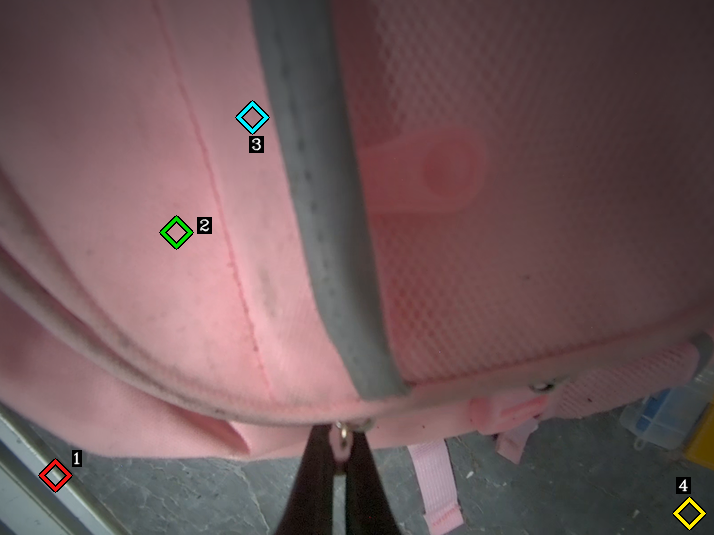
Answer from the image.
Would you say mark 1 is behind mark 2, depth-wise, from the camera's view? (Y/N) Y
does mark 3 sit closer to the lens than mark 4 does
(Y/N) Y
